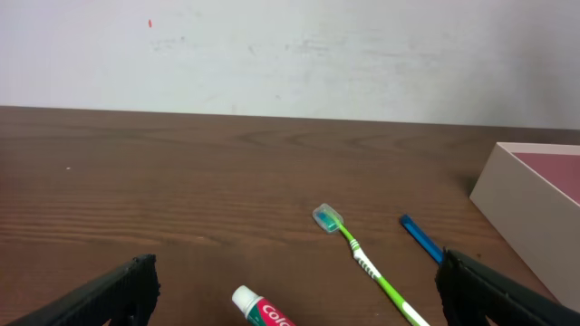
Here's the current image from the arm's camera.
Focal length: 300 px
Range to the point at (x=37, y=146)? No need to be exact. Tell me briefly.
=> Its depth is about 45 cm.
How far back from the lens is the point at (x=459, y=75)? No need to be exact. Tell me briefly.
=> It's roughly 59 cm from the lens.
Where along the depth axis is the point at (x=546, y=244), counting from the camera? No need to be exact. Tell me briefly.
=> Maybe 30 cm.
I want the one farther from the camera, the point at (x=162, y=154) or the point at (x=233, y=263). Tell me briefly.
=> The point at (x=162, y=154) is the more distant one.
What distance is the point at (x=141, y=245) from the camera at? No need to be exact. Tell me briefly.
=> I'd say 30 cm.
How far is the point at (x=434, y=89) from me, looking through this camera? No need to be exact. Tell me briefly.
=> It's 60 cm away.
